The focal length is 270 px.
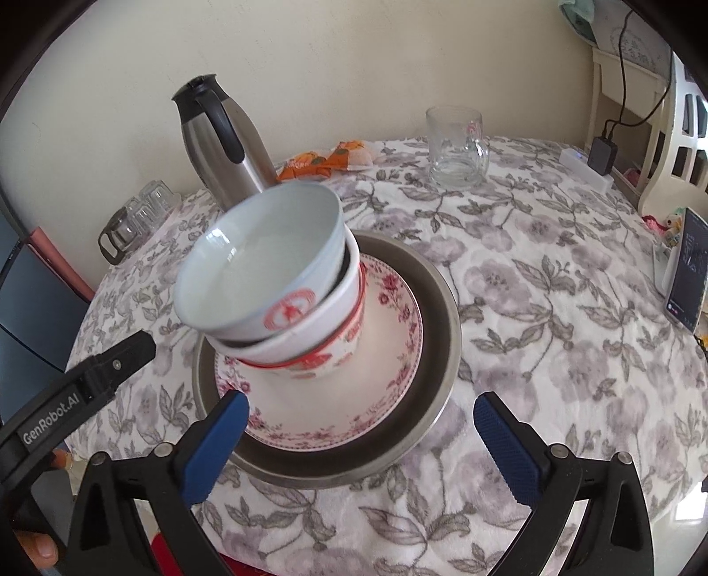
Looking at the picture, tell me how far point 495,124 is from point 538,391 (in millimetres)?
575

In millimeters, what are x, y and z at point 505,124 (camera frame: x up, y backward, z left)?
(428, -442, -335)

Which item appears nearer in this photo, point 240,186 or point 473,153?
point 473,153

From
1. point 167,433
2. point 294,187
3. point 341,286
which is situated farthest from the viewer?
point 167,433

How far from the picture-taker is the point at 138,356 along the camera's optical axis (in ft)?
0.37

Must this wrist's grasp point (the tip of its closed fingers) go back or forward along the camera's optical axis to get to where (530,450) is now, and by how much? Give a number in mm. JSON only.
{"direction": "back", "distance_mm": 66}

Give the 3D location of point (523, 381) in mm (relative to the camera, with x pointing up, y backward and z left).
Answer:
(-61, -204, -146)

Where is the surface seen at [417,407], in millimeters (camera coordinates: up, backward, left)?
(-61, -164, -37)

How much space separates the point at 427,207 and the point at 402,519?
360 millimetres

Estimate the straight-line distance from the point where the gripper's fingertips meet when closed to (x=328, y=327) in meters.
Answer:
0.04

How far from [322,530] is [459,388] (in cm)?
17.2

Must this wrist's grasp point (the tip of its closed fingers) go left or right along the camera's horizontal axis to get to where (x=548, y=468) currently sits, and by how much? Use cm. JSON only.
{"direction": "right", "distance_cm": 5.4}

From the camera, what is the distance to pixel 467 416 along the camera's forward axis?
203mm

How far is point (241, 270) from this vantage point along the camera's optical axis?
16.8 centimetres

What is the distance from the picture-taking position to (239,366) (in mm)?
229

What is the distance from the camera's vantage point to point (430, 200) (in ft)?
1.13

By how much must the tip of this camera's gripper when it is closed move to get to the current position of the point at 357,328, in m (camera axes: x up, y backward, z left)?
(0.025, -0.056, 0.002)

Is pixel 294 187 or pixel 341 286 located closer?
pixel 341 286

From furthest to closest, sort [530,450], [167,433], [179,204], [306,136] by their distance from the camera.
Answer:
[179,204]
[306,136]
[167,433]
[530,450]

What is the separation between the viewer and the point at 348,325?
0.533 feet

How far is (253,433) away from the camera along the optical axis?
17.5 centimetres

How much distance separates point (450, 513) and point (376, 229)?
32.4cm

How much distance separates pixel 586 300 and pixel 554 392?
120 millimetres

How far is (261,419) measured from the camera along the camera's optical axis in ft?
0.64

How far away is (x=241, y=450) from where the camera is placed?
16.8cm

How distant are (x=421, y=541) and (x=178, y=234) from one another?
66.4 cm

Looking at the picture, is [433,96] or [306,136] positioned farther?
[306,136]
